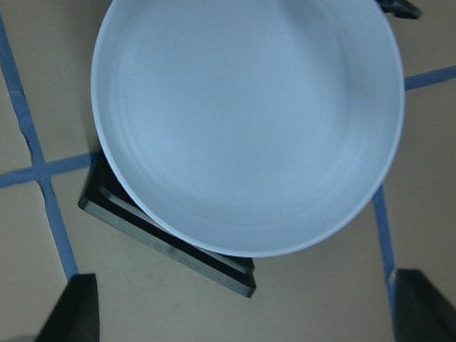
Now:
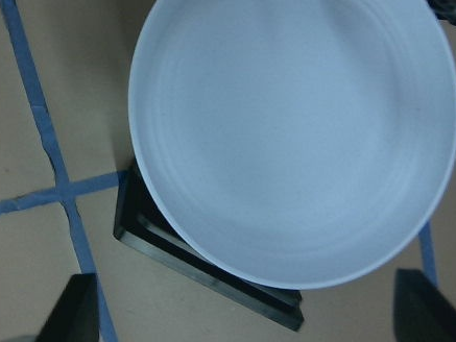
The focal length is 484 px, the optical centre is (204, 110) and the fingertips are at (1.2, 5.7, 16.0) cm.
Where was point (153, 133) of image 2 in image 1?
[116, 114]
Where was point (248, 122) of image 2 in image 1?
[208, 106]
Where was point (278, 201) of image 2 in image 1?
[237, 179]
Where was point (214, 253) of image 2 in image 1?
[174, 225]
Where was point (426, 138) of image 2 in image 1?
[373, 120]
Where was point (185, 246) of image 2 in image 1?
[146, 218]
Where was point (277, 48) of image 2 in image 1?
[234, 38]
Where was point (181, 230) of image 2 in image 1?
[143, 205]
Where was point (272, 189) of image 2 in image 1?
[232, 168]
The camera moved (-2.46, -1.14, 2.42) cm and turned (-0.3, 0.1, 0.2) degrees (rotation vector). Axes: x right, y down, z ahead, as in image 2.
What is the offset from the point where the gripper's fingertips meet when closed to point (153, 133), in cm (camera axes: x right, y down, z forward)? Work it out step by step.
In image 1: (116, 114)
Lens distortion: small
Without the rotation = (116, 114) rotated by (0.3, -0.1, -0.2) degrees = (115, 112)
Disparity in x = 115 − 153 = -38 px
Pixels from centre = 115 − 204 = -89 px
Depth = (focal length × move right − pixels from centre × move ahead) / disparity = (484 × (-2.46) − (-89) × 2.42) / (-38) = (-1190.64 − (-215.38)) / (-38) = -975.26 / (-38) = 25.7 cm
Right of the camera = (x − centre x) × depth / focal length = (153 − 204) × 25.7 / 484 = -2.7 cm
Down from the camera = (y − centre y) × depth / focal length = (133 − 110) × 25.7 / 484 = 1.2 cm
From the fingertips = (right, down, depth) − fingertips = (-2.7, 1.2, 25.7) − (1.2, 5.7, 16.0) = (-3.9, -4.5, 9.7) cm
Would closing now pinch that exact spot? no
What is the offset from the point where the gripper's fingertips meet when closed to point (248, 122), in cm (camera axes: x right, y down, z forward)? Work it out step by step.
In image 1: (208, 106)
Lens distortion: small
Without the rotation = (208, 106) rotated by (0.3, -0.1, -0.2) degrees = (207, 103)
Disparity in x = 207 − 248 = -41 px
Pixels from centre = 207 − 204 = 3 px
Depth = (focal length × move right − pixels from centre × move ahead) / disparity = (484 × (-2.46) − 3 × 2.42) / (-41) = (-1190.64 − 7.26) / (-41) = -1197.9 / (-41) = 29.2 cm
Right of the camera = (x − centre x) × depth / focal length = (248 − 204) × 29.2 / 484 = 2.7 cm
Down from the camera = (y − centre y) × depth / focal length = (122 − 110) × 29.2 / 484 = 0.7 cm
From the fingertips = (right, down, depth) − fingertips = (2.7, 0.7, 29.2) − (1.2, 5.7, 16.0) = (1.5, -5.0, 13.2) cm
Would closing now pinch that exact spot? no
